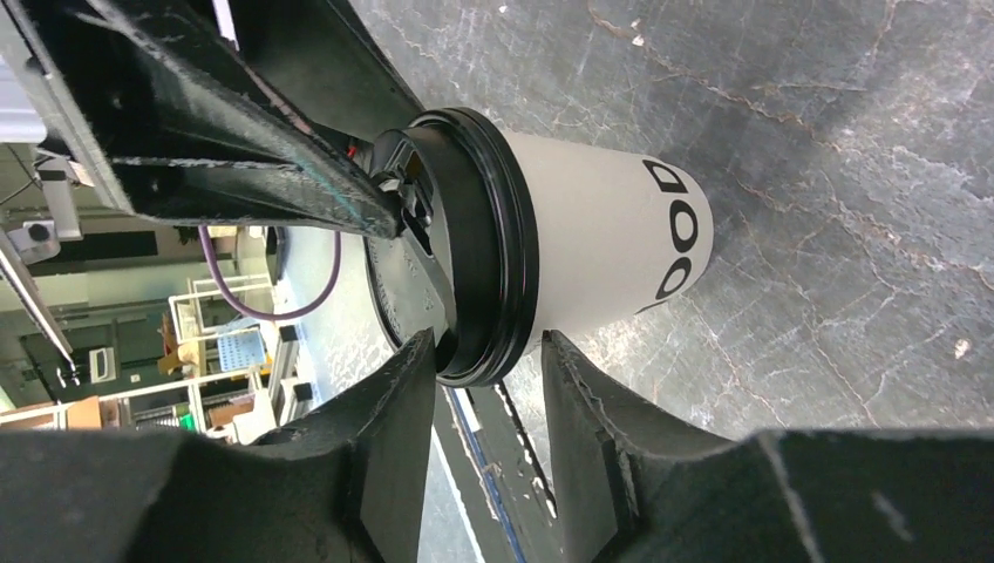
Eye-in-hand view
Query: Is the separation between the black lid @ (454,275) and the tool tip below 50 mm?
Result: Yes
